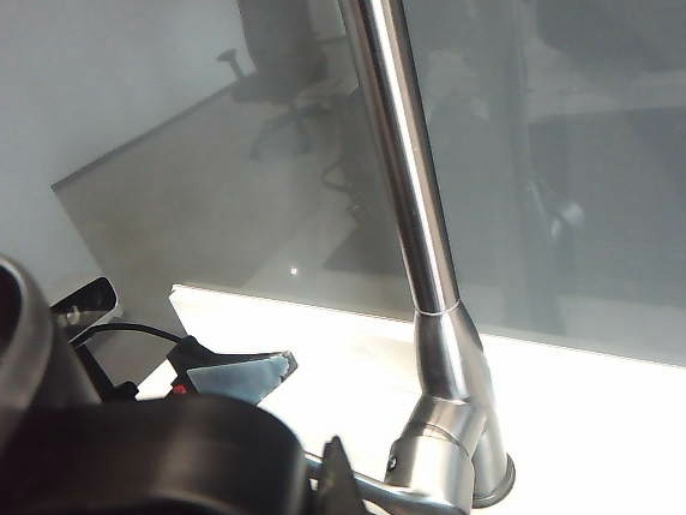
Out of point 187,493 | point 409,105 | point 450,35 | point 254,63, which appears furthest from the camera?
point 254,63

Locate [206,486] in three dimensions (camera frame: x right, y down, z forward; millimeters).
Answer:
(-17, 28, 69)

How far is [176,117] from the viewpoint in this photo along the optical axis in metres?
0.408

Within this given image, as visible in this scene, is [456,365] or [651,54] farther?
[456,365]

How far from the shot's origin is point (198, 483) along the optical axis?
69 mm

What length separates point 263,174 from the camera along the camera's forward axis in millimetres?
399

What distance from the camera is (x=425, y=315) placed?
29.0 centimetres

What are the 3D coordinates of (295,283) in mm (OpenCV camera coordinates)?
(-39, 22, 450)

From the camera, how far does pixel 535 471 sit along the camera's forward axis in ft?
1.154

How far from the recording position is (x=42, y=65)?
1.496ft

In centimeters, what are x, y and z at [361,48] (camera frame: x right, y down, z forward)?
(0.7, -8.3, 21.7)

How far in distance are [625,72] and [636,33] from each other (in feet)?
0.058

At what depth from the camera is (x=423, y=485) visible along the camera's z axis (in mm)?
265

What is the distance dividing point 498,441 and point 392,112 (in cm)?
21.4

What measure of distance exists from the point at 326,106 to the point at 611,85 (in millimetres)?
161

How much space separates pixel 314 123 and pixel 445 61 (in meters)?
0.098

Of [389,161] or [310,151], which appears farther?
[310,151]

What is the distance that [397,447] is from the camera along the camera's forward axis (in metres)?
0.286

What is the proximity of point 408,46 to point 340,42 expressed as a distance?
0.099 metres

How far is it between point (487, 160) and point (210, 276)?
29.0 centimetres

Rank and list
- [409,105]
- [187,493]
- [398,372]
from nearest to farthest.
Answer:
[187,493]
[409,105]
[398,372]

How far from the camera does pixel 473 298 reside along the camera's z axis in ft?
1.211

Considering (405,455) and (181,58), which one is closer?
(405,455)
